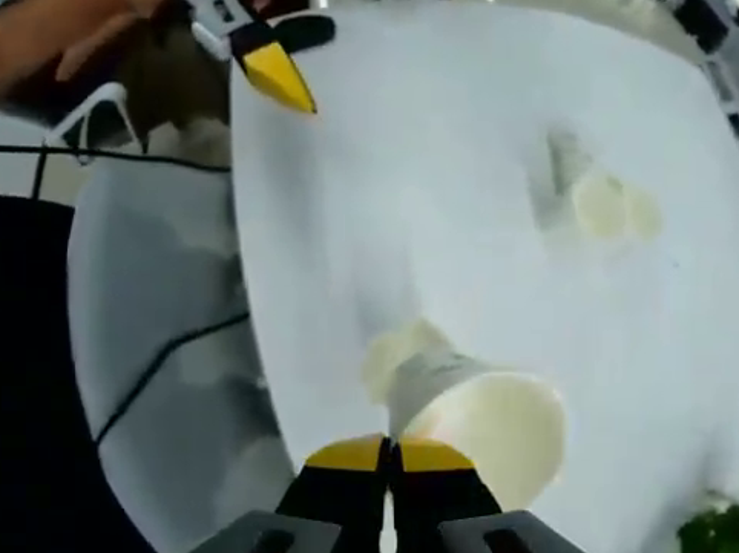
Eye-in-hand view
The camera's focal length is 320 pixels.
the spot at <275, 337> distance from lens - 32.0 cm
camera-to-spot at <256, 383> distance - 34.7 cm
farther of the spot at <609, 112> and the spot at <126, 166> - the spot at <609, 112>
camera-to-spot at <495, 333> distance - 32.1 cm
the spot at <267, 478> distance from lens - 31.9 cm
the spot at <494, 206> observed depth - 33.7 cm
